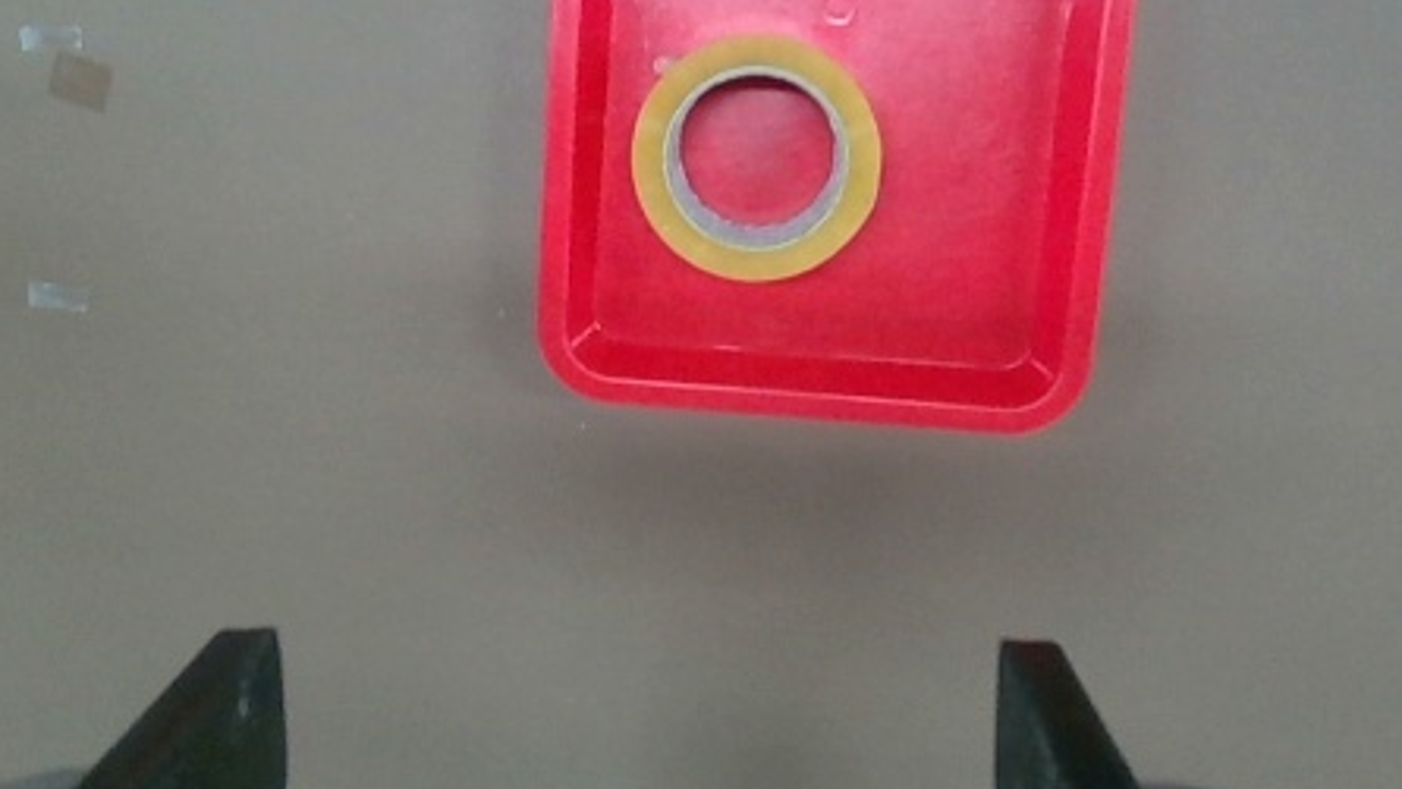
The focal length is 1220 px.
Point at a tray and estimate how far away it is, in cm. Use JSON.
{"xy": [598, 95], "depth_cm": 58.5}
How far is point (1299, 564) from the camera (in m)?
0.617
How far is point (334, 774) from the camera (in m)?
0.657
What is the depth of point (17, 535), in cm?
64.2
